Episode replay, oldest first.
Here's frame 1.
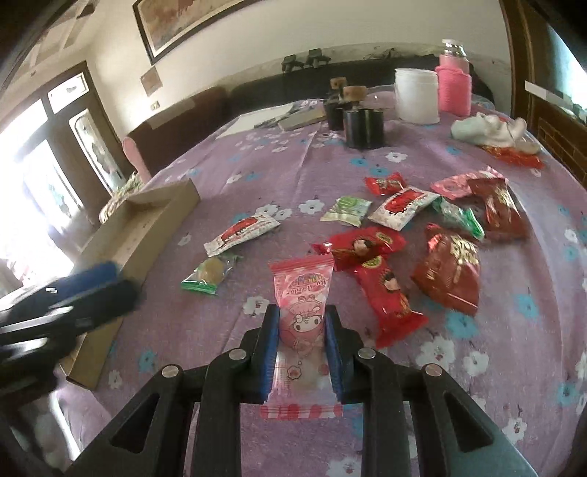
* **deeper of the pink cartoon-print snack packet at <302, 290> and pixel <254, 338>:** The pink cartoon-print snack packet at <302, 290>
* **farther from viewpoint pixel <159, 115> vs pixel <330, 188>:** Pixel <159, 115>
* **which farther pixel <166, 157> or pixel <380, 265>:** Pixel <166, 157>
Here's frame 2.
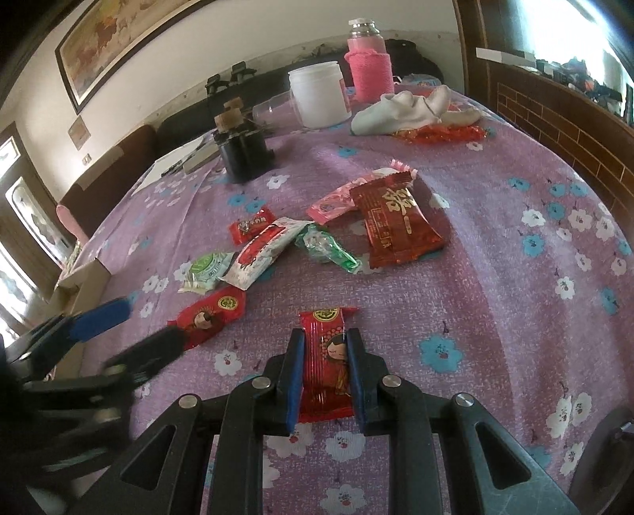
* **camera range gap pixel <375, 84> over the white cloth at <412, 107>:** 120 mm
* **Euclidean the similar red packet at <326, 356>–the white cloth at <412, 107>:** 270 mm
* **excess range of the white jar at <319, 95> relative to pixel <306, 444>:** 194 mm
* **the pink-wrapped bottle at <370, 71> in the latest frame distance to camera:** 317 mm
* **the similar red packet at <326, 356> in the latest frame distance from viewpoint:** 107 mm
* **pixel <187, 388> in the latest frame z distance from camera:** 130 mm
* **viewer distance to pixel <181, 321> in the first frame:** 166 mm
